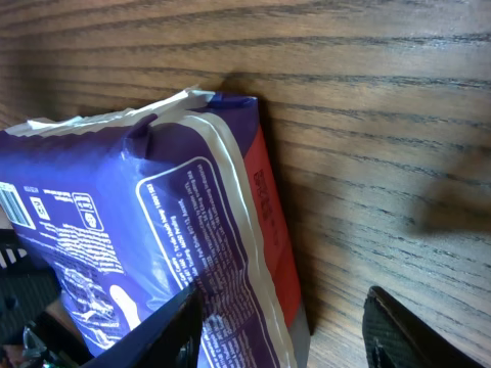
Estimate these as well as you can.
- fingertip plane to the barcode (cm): 4
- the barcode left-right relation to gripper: left
